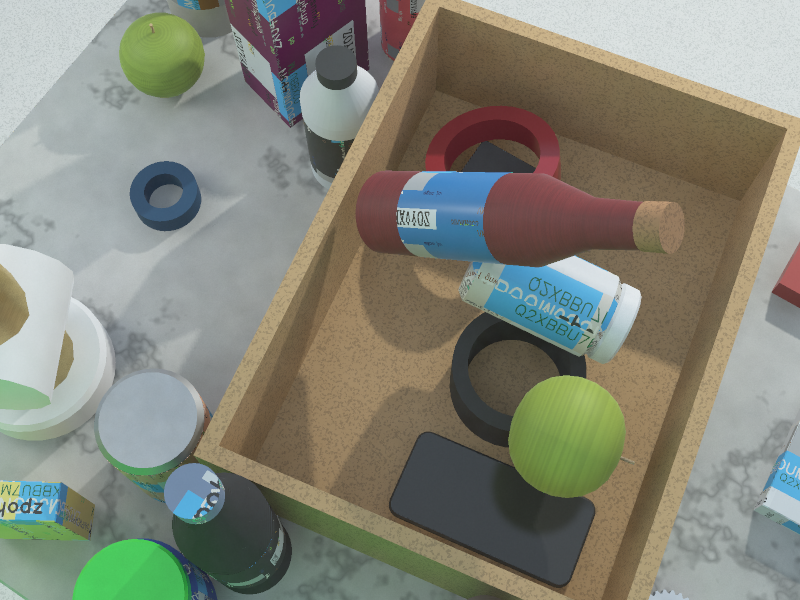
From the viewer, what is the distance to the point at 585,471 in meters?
0.684

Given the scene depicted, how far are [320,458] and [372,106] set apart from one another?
26.8 centimetres

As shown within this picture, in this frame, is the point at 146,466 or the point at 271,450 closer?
the point at 146,466

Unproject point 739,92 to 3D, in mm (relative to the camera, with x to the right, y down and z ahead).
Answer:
(589, -360, 1826)

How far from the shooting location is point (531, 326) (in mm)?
744

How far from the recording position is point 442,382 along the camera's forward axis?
0.823m

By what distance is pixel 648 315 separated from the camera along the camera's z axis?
2.765 ft

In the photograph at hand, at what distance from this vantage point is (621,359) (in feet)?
2.721

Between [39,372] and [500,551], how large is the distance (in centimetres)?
34.9

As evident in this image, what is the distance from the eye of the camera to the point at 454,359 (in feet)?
2.558

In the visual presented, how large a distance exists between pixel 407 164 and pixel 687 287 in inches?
9.96

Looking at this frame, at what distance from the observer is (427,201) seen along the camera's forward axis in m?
0.700

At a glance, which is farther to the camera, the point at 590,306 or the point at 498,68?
the point at 498,68

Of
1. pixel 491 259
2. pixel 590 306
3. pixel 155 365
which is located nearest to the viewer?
pixel 491 259

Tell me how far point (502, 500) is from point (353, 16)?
0.399m

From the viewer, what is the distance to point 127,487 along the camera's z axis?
798 mm

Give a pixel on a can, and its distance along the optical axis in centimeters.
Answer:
[150,427], 70.2 centimeters

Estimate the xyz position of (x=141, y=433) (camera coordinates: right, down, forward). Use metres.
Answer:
(-0.172, 0.089, 0.700)
